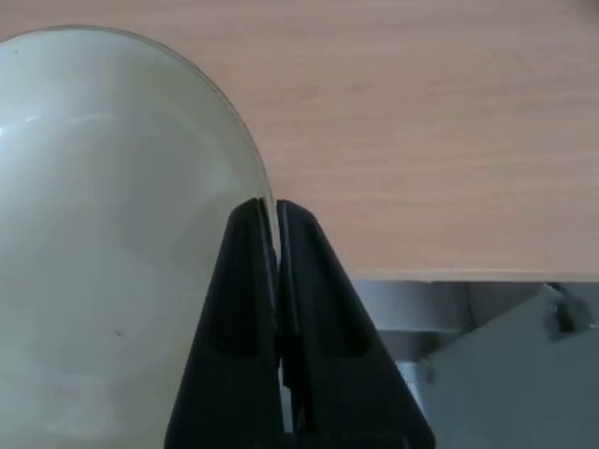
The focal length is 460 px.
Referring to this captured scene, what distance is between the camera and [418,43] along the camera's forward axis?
0.32 meters

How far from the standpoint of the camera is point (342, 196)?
280 mm

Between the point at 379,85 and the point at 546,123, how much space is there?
100 millimetres

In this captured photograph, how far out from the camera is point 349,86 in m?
0.30

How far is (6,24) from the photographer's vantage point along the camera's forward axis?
13.23 inches

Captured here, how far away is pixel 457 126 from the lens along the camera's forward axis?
0.973 feet

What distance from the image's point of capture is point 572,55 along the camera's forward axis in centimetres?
31.3

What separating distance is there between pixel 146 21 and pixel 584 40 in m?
0.29

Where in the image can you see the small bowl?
(55, 243)

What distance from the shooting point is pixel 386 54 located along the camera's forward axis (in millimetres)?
314

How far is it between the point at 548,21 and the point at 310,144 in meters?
0.18

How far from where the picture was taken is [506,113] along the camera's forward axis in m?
0.30

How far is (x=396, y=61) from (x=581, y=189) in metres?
0.13

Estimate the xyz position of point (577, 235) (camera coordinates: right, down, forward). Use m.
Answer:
(0.150, 0.006, 0.274)

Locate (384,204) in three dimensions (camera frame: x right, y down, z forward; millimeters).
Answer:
(49, -12, 279)
